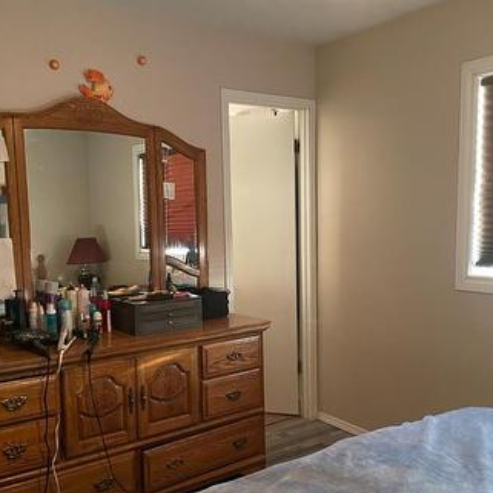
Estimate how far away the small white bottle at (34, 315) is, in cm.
252.5
